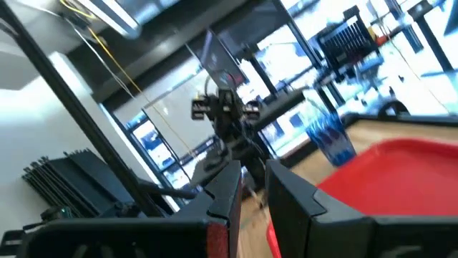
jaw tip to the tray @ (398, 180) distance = 42cm
